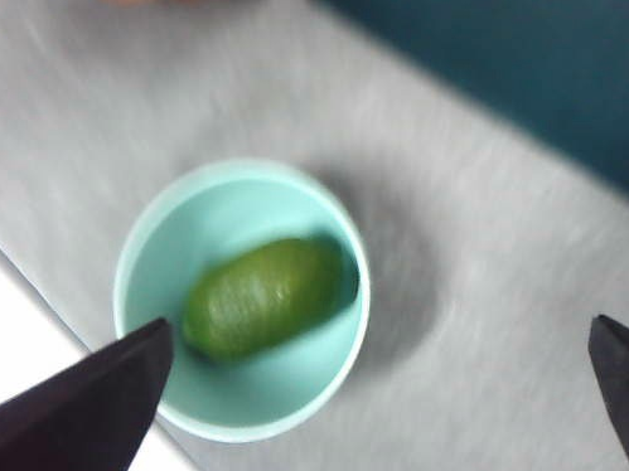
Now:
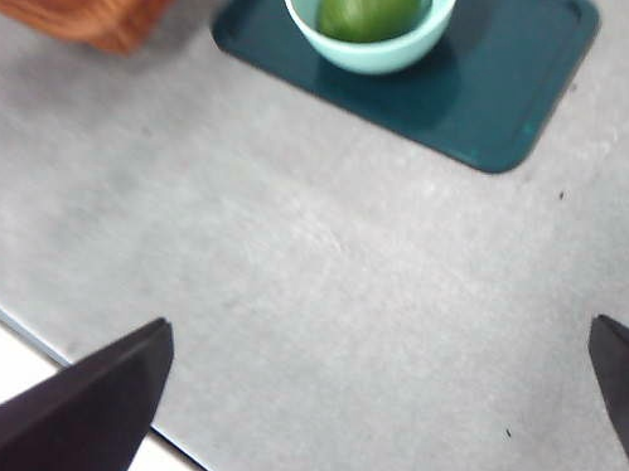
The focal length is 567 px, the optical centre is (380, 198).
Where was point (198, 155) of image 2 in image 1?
[276, 147]
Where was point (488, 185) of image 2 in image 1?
out of view
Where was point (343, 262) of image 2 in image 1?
[448, 321]
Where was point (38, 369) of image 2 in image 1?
hidden
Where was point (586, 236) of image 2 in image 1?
out of view
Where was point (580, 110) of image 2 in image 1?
out of view
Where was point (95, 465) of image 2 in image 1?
on the gripper
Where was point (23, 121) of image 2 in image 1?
[75, 76]
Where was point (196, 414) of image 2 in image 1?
out of view
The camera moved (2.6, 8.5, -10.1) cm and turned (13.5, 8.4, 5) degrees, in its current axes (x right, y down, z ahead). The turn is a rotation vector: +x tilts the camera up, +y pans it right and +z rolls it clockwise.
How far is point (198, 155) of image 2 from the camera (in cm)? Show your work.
Same point in image 1: (276, 147)
Lens distortion: small
Corrected for the turn = (276, 147) rotated by (-13.5, -8.4, -5) degrees = (187, 296)
Disparity in y = 296 - 155 = 141 px
Pixels from centre = 296 - 198 = 98 px
Depth = (focal length × move down - pixels from centre × move ahead) / disparity = (567 × 8.5 - 98 × (-10.1)) / 141 = (4819.5 - (-989.8)) / 141 = 5809.3 / 141 = 41.2 cm
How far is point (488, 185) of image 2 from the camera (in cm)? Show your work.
Same point in image 1: out of view, so can't triangulate
Depth by eye ≈ 38.0 cm
